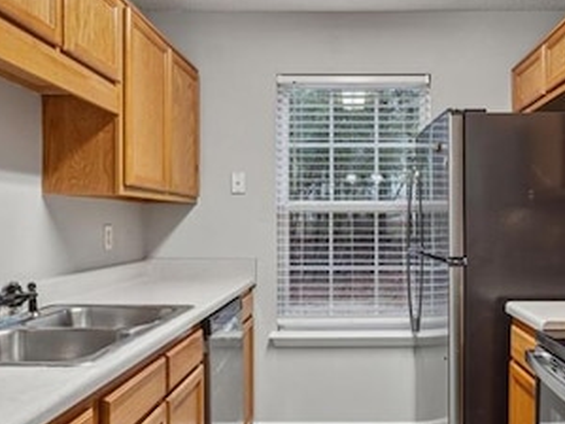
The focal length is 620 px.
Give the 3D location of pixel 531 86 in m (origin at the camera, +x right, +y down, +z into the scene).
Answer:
(1.22, -0.61, 2.96)

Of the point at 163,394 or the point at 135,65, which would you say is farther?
the point at 135,65

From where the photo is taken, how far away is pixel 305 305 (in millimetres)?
3516

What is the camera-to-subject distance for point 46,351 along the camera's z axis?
2.03 meters

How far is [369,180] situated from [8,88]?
1.88 meters

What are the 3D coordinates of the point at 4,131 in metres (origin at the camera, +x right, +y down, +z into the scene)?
(-0.95, -0.27, 2.29)

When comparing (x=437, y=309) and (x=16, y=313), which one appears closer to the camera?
(x=16, y=313)

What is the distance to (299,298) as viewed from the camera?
3.52m

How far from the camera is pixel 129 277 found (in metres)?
3.28

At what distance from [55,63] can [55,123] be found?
0.69 metres

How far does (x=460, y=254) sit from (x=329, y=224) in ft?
4.21

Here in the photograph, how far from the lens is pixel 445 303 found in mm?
2383

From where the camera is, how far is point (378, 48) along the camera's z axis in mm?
3416

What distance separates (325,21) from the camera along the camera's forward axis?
11.3ft

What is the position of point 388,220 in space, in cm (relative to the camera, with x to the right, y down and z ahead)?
(61, 5, 349)

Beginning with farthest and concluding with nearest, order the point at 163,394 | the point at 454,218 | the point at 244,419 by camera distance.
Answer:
the point at 244,419
the point at 454,218
the point at 163,394

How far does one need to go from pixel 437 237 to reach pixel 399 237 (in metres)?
0.98

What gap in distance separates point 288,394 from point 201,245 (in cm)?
95

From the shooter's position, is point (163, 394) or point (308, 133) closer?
point (163, 394)

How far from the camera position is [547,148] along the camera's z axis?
2297 mm

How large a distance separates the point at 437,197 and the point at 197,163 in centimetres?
150

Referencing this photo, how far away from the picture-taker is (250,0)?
10.9ft

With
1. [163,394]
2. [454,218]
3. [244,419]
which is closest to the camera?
[163,394]
